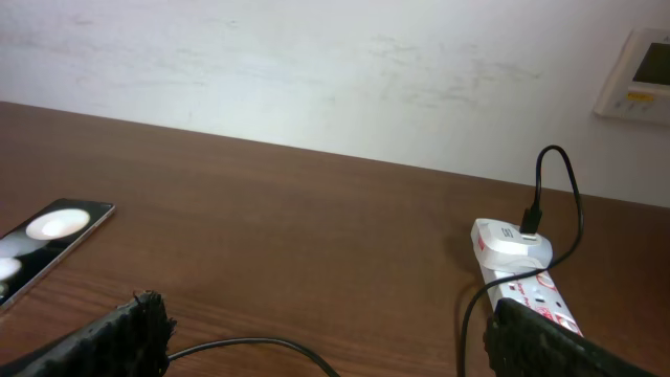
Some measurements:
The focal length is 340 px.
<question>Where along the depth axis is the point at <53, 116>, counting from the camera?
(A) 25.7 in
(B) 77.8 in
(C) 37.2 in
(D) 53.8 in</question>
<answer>(A)</answer>
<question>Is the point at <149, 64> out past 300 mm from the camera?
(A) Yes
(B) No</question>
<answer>(A)</answer>
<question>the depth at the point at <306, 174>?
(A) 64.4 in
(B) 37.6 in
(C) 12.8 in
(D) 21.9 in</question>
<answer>(D)</answer>
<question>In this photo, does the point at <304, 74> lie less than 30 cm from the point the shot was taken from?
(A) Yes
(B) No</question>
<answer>(B)</answer>
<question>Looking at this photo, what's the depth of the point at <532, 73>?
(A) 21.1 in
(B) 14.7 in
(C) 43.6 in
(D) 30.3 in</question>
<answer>(A)</answer>
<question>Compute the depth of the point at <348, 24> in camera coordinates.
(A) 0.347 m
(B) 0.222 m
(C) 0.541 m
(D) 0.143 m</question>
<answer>(C)</answer>
